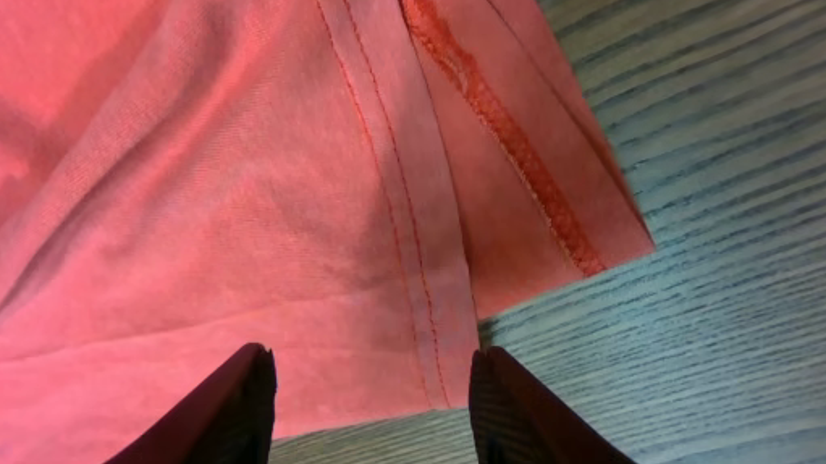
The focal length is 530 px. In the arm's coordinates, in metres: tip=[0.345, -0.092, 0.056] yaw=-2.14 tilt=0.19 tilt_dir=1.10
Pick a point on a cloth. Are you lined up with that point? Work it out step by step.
Cloth: at (230, 134)
Spot straight below the gripper: (413, 209)
Error right in the picture ≈ -0.054 m
Error up in the picture ≈ 0.019 m
Picture right, in the arm's axes = (cos(yaw), sin(yaw)) = (cos(-2.14), sin(-2.14)) = (-0.539, -0.842)
Picture up, in the arm's axes = (-sin(yaw), cos(yaw)) = (0.842, -0.539)
Move = error right · picture right + error up · picture up = -0.054 · (-0.539, -0.842) + 0.019 · (0.842, -0.539) = (0.045, 0.035) m
Goal = tip + move = (0.345, -0.092) + (0.045, 0.035) = (0.390, -0.057) m
Distance to move = √(0.045² + 0.035²) = 0.057 m
Lined up (within 0.02 m)? 0.057 ≥ 0.02, so no
